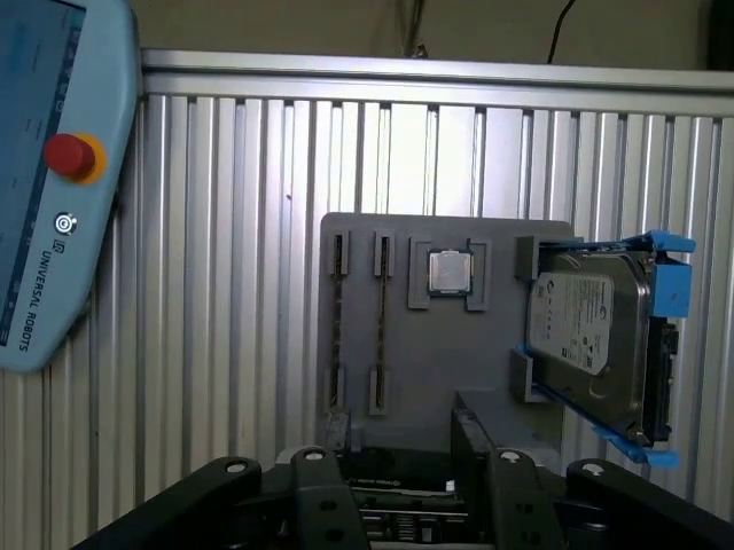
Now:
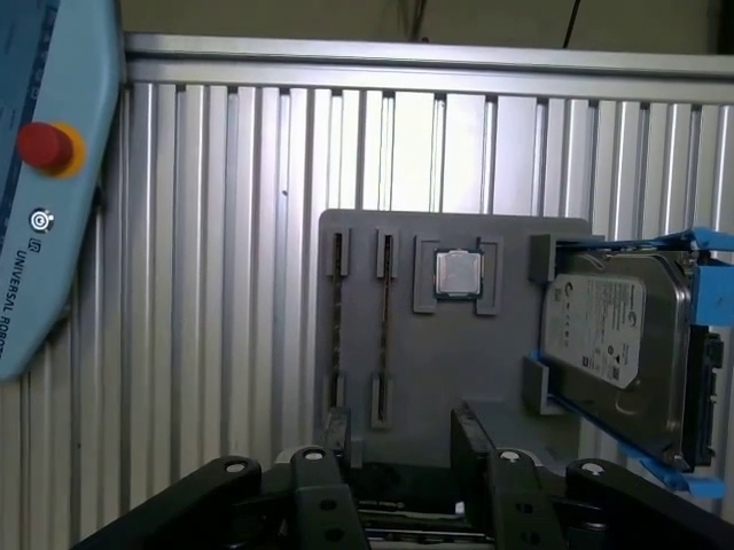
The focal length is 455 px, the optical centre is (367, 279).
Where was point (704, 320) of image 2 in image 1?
[662, 312]
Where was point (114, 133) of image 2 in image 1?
[130, 142]
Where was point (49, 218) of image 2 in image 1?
[73, 221]
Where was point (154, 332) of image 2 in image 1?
[167, 327]
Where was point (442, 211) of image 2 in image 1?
[435, 214]
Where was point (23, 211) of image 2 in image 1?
[48, 215]
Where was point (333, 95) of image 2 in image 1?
[333, 107]
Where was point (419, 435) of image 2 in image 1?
[413, 423]
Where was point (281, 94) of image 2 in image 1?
[285, 106]
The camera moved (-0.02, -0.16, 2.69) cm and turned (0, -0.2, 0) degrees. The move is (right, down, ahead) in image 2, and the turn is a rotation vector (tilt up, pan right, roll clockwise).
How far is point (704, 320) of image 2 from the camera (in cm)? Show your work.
In image 1: (662, 312)
Lens distortion: small
Corrected for the turn = (662, 312) rotated by (0, 0.2, 0) degrees = (664, 312)
Parallax in x = 664 - 704 = -40 px
Pixels from centre = 664 - 367 = 297 px
Depth = (focal length · move right - pixels from centre · move ahead) / parallax = (455 · (-0.02) - 297 · 2.69) / (-40) = (-9.1 - 798.93) / (-40) = -808.03 / (-40) = 20.2 cm
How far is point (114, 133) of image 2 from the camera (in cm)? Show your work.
In image 1: (130, 142)
Lens distortion: small
Corrected for the turn = (130, 142) rotated by (0, 0.2, 0) degrees = (132, 142)
Parallax in x = 132 - 114 = 18 px
Pixels from centre = 132 - 367 = -235 px
Depth = (focal length · move right - pixels from centre · move ahead) / parallax = (455 · (-0.02) - (-235) · 2.69) / 18 = (-9.1 - (-632.15)) / 18 = 623.05 / 18 = 34.6 cm
